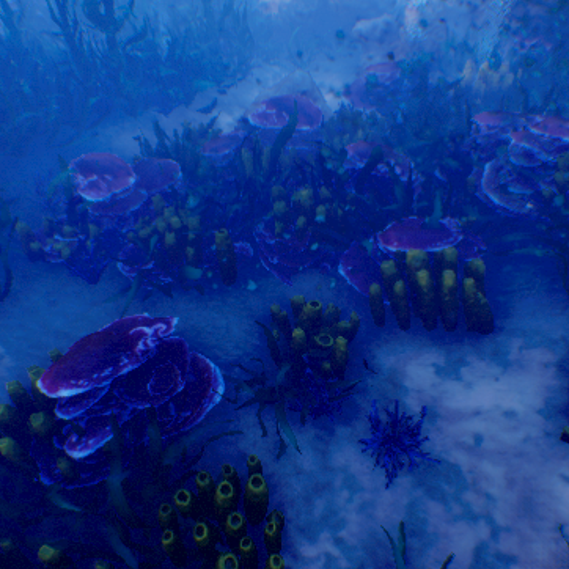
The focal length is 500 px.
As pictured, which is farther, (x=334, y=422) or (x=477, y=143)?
(x=477, y=143)

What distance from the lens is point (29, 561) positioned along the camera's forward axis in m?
3.51

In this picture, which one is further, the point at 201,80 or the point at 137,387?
the point at 201,80

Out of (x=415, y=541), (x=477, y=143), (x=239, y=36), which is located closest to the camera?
(x=415, y=541)

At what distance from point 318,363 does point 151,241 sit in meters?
2.33

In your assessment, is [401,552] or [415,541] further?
[415,541]

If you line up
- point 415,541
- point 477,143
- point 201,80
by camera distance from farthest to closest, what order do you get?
point 201,80 > point 477,143 > point 415,541

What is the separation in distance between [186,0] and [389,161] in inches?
358

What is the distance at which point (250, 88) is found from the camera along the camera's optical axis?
39.2ft

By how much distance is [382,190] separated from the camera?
6.71 metres

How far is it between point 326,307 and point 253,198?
93.2 inches

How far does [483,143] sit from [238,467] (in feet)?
18.0

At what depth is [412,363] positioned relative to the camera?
16.3 feet

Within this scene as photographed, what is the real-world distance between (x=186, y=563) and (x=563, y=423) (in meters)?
3.25

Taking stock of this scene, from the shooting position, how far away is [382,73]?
10053 mm

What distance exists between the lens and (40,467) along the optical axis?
4.05 metres

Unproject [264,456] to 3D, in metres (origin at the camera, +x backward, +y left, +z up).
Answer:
(-4.32, 0.17, -1.55)

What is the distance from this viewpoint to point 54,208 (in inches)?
310

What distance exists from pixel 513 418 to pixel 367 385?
1.34 meters

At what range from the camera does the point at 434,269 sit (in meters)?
5.59

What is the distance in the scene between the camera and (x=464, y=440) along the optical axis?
4.20 metres

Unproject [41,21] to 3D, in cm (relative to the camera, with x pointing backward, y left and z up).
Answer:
(-1197, 528, 561)

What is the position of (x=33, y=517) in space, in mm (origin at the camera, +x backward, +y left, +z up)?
(-3594, 1892, -1766)
